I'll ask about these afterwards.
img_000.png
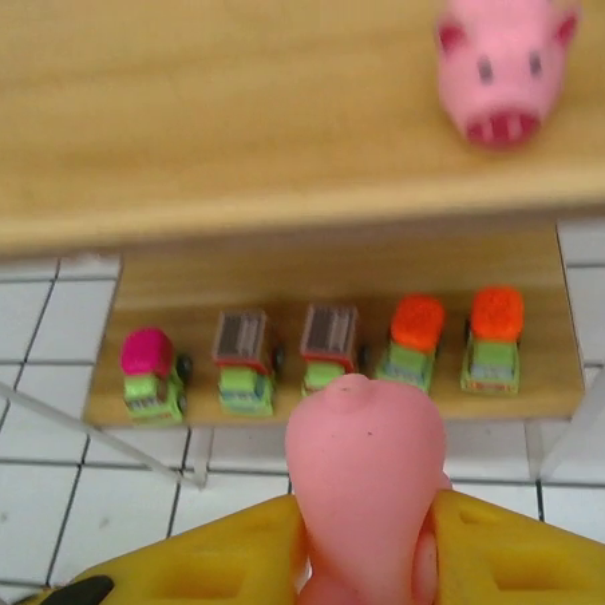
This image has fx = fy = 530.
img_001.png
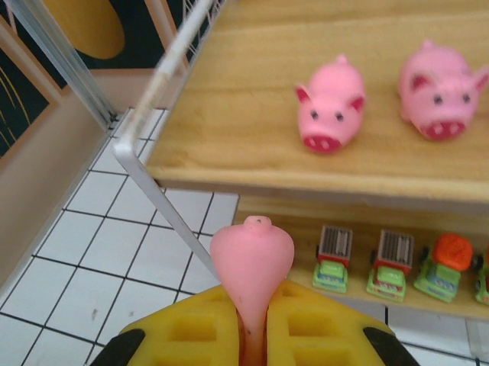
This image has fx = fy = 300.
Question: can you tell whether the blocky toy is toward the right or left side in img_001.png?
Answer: right

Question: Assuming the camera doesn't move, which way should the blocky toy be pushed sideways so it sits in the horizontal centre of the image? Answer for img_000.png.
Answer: right

